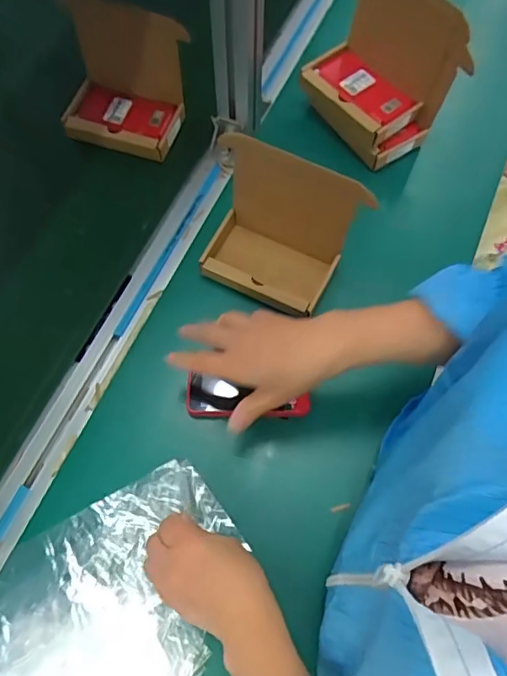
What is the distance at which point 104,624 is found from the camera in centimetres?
43.7

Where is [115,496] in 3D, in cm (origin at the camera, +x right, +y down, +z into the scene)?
(-12.8, 14.7, 47.1)

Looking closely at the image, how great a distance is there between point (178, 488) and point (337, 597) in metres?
0.190

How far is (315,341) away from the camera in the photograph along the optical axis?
1.319 ft

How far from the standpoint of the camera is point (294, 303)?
529mm

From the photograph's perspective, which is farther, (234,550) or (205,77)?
(205,77)

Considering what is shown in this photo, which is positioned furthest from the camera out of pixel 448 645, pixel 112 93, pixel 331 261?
pixel 112 93

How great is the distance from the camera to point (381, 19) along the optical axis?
0.567m

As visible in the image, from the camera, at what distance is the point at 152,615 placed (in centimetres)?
44.0

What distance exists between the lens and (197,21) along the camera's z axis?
0.538 metres

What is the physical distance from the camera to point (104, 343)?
0.549 m

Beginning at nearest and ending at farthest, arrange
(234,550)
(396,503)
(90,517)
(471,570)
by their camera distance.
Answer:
(471,570), (396,503), (234,550), (90,517)

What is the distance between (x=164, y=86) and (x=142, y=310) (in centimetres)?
29.8

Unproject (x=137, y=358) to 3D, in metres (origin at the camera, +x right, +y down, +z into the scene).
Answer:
(-0.123, 0.022, 0.539)

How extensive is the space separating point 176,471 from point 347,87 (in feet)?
1.654

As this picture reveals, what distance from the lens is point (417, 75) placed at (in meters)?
0.609

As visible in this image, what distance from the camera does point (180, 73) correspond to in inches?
23.90

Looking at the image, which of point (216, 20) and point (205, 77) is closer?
point (216, 20)

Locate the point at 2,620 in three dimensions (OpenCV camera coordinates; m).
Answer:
(-0.216, 0.243, 0.438)

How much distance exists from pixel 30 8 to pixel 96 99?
0.118 m

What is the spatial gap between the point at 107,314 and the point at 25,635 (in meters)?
0.310

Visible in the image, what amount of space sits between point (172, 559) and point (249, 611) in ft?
0.248

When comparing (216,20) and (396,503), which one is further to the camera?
(216,20)
